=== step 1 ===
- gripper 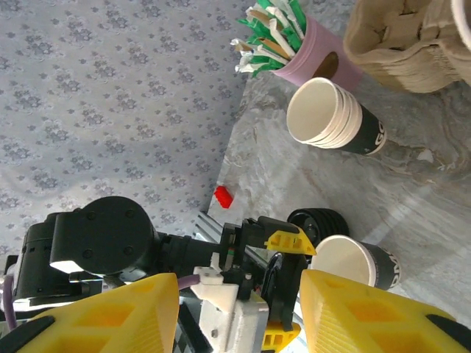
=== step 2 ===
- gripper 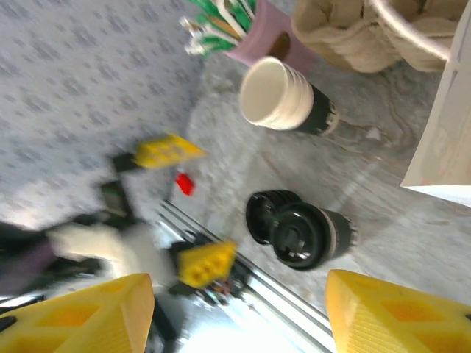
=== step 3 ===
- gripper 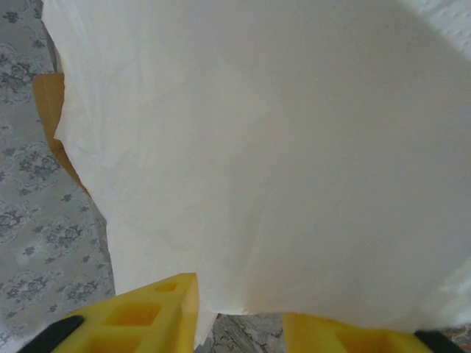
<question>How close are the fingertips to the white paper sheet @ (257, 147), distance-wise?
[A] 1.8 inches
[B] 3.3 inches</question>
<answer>[A]</answer>
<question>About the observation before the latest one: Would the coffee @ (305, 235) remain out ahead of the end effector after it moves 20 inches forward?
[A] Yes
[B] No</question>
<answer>[B]</answer>
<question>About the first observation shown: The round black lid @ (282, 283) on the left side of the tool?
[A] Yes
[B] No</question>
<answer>[B]</answer>
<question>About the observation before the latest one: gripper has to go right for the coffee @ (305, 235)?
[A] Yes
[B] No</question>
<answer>[A]</answer>
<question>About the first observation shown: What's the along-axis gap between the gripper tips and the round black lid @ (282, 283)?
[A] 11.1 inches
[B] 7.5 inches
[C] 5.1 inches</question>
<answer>[C]</answer>
